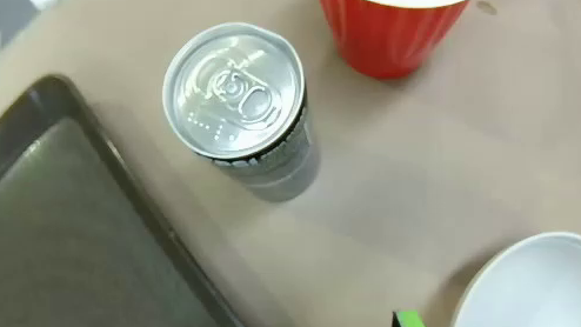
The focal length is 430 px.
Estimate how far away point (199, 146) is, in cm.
14.3
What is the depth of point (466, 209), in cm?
22.8
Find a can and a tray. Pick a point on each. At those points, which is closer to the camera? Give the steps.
Can: at (235, 93), depth ≈ 14.4 cm
Tray: at (15, 308), depth ≈ 25.6 cm
Compare the depths: 14.4 < 25.6
Answer: can
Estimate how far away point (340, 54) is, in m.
0.259
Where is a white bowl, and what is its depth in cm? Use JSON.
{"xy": [546, 307], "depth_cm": 20.0}
